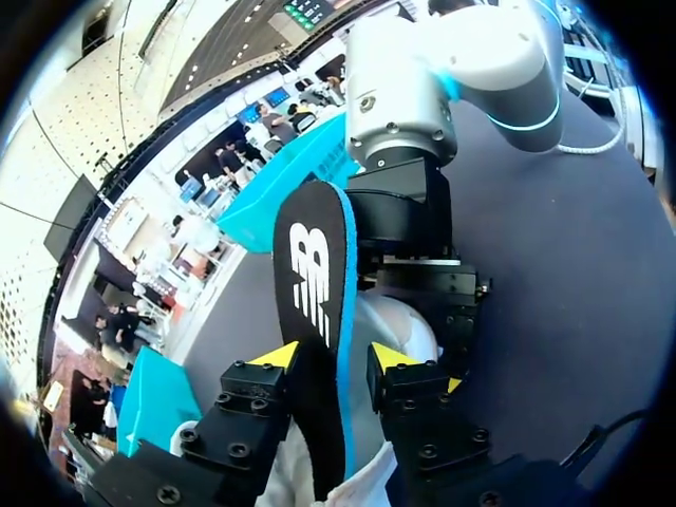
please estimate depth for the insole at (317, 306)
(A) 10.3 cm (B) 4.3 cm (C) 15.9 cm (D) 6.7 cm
(A)
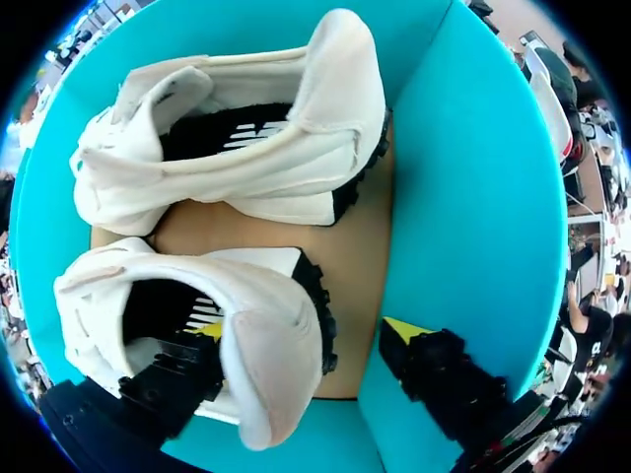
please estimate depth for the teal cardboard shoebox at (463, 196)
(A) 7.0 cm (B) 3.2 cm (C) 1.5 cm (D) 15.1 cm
(A)
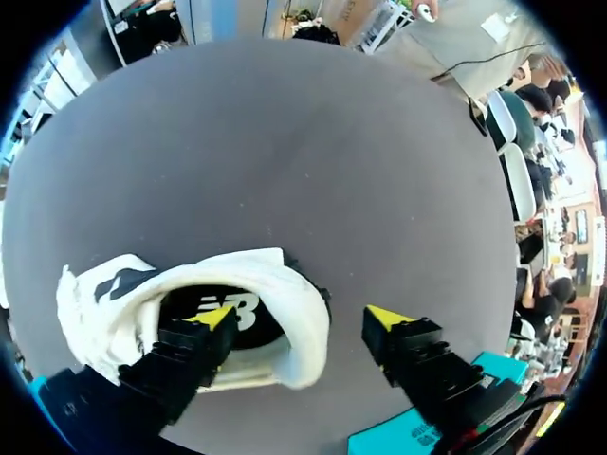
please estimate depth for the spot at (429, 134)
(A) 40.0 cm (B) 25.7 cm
(B)
